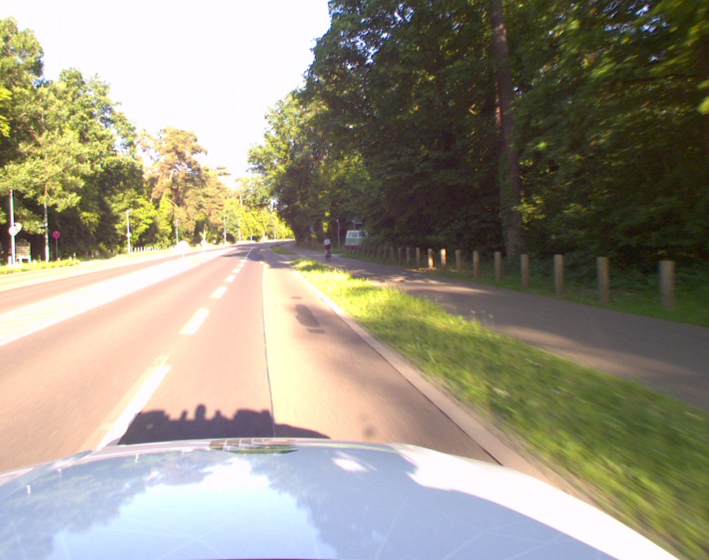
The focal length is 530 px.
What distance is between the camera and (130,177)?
216 ft

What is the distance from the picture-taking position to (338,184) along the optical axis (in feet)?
211

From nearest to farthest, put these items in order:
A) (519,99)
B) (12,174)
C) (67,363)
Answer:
(67,363), (519,99), (12,174)

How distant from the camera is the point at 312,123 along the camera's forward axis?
24.6 metres

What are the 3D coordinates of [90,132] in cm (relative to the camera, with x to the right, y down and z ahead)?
(-2879, -1572, 5222)

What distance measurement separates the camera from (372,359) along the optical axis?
702 centimetres

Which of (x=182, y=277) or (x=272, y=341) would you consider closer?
(x=272, y=341)

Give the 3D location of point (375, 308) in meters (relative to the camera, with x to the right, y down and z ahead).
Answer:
(0.33, 0.56, 11.29)

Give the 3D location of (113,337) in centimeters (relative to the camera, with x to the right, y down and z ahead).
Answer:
(-390, 93, 802)

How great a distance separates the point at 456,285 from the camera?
16314 millimetres

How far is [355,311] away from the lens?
11369 millimetres

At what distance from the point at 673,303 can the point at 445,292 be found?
5.06m

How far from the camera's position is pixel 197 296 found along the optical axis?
14.0 m

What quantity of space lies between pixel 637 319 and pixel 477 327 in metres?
2.73

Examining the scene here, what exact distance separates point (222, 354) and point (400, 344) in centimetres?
263

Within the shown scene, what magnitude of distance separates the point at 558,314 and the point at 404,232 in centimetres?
2521

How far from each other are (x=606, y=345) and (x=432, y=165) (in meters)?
15.6

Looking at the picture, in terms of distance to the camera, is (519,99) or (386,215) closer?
(519,99)

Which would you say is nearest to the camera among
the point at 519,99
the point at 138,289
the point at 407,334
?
the point at 407,334

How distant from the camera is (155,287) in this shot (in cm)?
1674

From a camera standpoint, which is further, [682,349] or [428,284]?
[428,284]

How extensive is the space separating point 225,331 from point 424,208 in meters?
20.8

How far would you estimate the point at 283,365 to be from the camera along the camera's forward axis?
21.3ft
